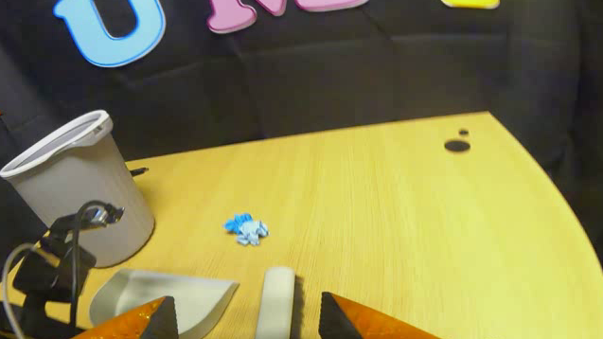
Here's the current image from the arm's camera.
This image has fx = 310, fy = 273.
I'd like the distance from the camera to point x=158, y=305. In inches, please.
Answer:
4.7 inches
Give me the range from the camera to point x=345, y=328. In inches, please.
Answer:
4.4 inches
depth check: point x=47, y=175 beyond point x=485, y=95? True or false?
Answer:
false
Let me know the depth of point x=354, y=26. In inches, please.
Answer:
16.7 inches
